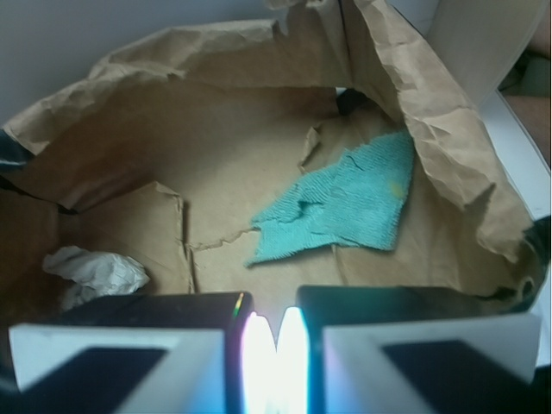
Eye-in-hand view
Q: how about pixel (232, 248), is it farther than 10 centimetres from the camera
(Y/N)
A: Y
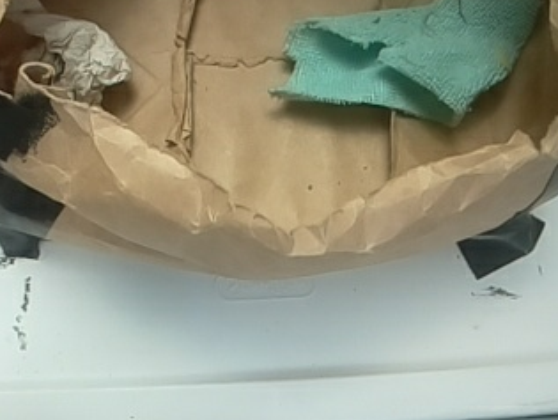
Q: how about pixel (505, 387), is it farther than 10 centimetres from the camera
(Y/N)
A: Y
